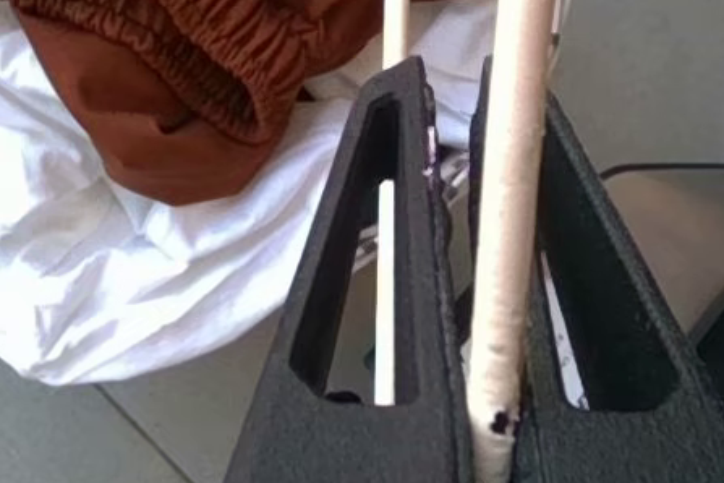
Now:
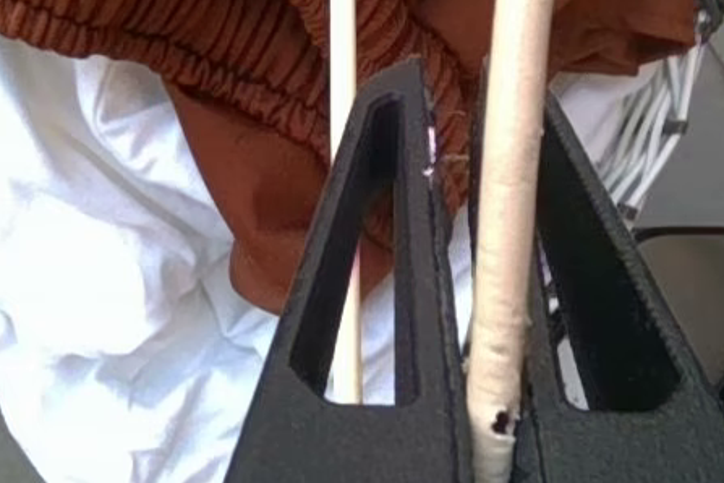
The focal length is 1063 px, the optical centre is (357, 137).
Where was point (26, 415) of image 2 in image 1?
out of view
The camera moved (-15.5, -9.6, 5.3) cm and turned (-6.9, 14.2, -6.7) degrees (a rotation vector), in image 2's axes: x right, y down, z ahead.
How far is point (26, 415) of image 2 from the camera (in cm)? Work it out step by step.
Same point in image 1: out of view, so can't triangulate
Estimated depth ~ 31.2 cm
